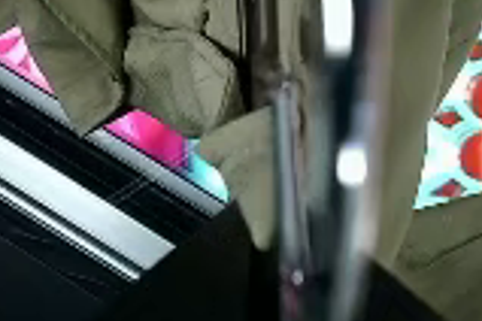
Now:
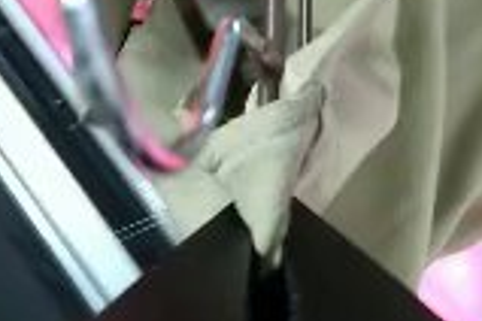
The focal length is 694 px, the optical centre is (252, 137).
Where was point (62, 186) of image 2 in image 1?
[9, 158]
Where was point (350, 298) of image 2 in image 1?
on the gripper
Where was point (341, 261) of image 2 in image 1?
on the gripper
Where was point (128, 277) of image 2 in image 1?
[101, 216]
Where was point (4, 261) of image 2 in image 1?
out of view
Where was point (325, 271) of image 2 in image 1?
on the gripper
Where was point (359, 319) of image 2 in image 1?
on the gripper
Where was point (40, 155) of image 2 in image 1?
out of view
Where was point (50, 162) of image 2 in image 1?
out of view
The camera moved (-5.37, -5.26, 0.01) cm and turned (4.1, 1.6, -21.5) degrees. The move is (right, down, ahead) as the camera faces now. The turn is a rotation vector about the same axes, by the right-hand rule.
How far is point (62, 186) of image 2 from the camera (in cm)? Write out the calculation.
Match in image 1: (9, 158)
Lens distortion: small
Corrected for the turn = (9, 158) rotated by (-4.1, -1.6, 21.5) degrees = (-12, 112)
Parallax in x = -12 − 62 = -74 px
Pixels from centre = -12 − 252 = -264 px
Depth = (focal length × move right − pixels from centre × move ahead) ÷ parallax = (694 × (-5.37) − (-264) × 0.01) ÷ (-74) = (-3726.78 − (-2.64)) ÷ (-74) = -3724.14 ÷ (-74) = 50.3 cm
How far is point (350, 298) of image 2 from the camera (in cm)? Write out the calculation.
Match in image 1: it moves with the camera, so can't triangulate
Depth by eye ≈ 10.8 cm
